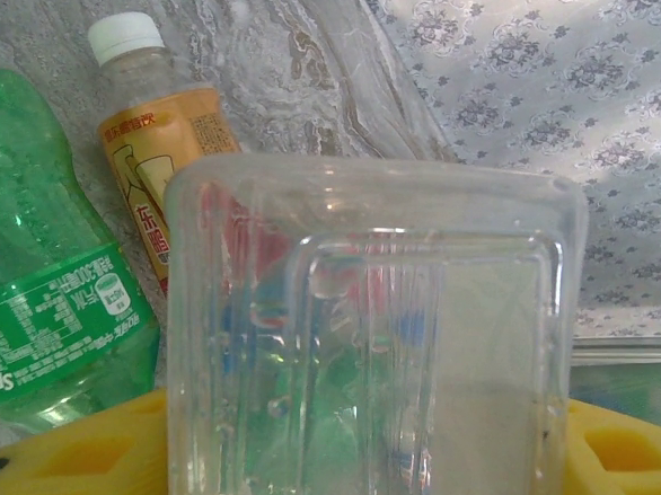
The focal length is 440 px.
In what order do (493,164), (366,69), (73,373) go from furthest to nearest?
(493,164), (366,69), (73,373)

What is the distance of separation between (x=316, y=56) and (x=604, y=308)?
0.653 meters

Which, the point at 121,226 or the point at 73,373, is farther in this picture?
the point at 121,226

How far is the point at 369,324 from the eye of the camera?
0.069 meters

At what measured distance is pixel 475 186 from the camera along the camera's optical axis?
72mm

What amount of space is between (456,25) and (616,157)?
249mm

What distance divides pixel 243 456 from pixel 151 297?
0.180 meters

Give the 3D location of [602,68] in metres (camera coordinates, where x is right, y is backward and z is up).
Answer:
(0.280, -0.442, 0.184)

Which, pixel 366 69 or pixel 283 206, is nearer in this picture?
pixel 283 206

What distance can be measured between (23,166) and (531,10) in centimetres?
45.6

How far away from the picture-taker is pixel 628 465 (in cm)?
6.0

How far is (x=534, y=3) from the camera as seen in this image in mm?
418

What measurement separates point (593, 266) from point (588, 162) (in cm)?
20.6

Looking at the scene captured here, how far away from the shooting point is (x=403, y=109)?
458 millimetres

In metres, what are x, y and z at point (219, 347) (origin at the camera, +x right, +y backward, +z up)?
(-0.017, -0.066, -0.015)

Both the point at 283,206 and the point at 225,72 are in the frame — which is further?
the point at 225,72

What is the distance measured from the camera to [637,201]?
1.799ft

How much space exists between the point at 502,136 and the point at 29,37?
49.0cm

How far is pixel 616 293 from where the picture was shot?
2.271 ft

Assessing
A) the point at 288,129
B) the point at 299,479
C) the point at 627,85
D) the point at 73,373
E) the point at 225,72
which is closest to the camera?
the point at 299,479

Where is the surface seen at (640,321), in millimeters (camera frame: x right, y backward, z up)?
(521, -723, -125)

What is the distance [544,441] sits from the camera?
6.8cm

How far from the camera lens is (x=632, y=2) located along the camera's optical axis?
0.391m
